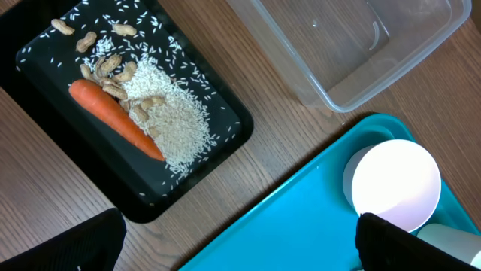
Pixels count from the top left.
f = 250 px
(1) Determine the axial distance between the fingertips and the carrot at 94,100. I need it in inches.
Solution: 7.8 inches.
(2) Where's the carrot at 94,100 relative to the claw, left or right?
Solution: Left.
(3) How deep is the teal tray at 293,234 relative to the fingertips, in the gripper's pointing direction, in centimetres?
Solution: 17.2 centimetres.
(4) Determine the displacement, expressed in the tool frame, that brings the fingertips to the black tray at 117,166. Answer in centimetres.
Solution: 15.7 centimetres left, then 9.9 centimetres down, then 18.9 centimetres forward.
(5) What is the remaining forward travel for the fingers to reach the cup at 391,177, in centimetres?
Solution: 20.3 centimetres.
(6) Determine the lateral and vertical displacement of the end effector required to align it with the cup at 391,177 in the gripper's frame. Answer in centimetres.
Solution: 20.7 centimetres right, then 12.5 centimetres down.
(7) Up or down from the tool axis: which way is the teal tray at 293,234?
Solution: Down.
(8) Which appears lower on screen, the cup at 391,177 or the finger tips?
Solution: The finger tips.
